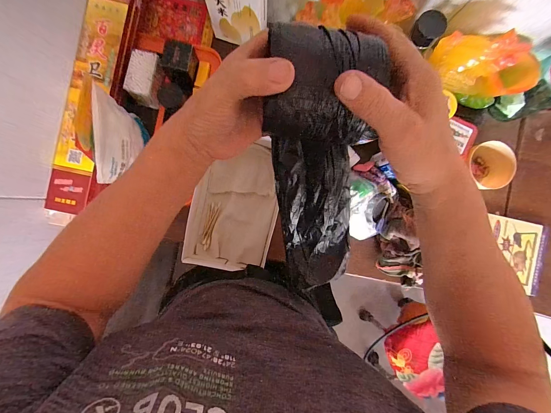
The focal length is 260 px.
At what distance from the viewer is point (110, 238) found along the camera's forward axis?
0.813 ft

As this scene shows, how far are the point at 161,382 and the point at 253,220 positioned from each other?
418mm

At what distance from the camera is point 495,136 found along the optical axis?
0.652m

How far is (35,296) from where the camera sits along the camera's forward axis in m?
0.233

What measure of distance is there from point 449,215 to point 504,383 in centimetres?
16.9

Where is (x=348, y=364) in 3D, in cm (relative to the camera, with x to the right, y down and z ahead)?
(7.2, 15.6, 26.2)

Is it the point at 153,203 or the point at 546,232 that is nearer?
the point at 153,203

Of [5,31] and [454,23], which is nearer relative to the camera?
[5,31]

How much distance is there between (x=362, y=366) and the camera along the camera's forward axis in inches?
10.32

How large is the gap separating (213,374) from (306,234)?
20.3 cm

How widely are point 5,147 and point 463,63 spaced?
2.598 ft

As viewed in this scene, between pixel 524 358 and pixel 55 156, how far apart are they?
712 millimetres

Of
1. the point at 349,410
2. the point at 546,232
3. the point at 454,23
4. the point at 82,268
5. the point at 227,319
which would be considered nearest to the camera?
the point at 349,410

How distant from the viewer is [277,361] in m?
0.246

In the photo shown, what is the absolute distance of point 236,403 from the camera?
190mm

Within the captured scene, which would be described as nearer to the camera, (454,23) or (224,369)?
(224,369)

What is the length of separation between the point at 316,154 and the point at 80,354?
26.7cm

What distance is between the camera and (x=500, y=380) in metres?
0.250

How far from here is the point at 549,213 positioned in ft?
2.088

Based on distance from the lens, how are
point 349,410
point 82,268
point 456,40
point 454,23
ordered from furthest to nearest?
point 454,23
point 456,40
point 82,268
point 349,410

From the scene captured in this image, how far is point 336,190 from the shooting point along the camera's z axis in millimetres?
320

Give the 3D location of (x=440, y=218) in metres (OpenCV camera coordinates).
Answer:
(0.151, 0.011, 0.242)

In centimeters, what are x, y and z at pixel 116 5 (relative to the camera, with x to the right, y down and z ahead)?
(-29.2, -37.1, 48.6)
